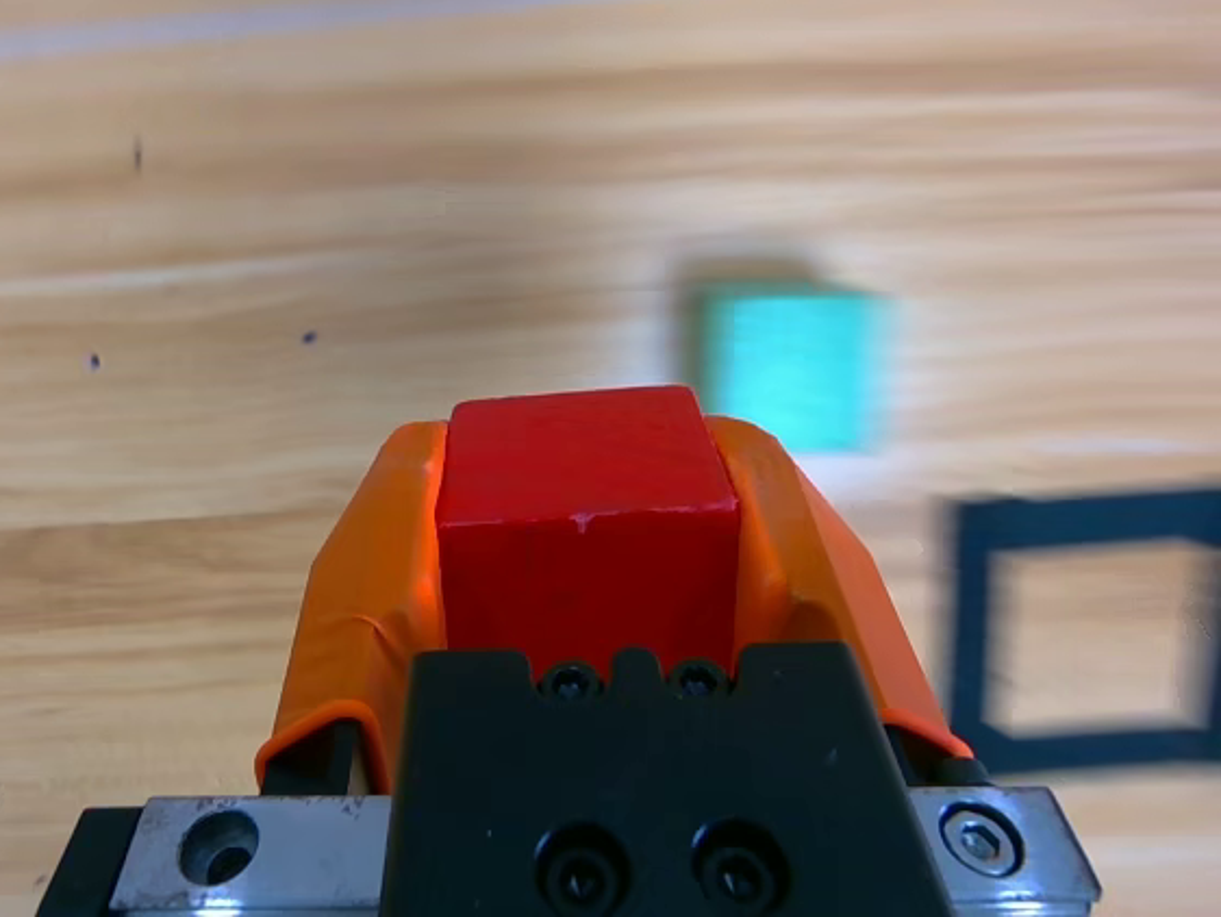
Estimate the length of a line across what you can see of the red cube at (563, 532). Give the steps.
Physical size ≈ 4.0 cm
Opposite edges: (440, 537), (742, 527)
Apparent size = √((742 - 440)² + (537 - 527)²) = 302 px
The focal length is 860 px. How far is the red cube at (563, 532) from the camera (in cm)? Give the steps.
Depth = focal length × physical size / apparent size = 860 × 4.0 / 302 = 11.4 cm
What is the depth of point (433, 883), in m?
0.06
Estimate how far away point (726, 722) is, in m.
0.07
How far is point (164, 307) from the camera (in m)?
0.25
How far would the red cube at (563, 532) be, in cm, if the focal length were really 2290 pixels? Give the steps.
Depth = focal length × physical size / apparent size = 2290 × 4.0 / 302 = 30.3 cm
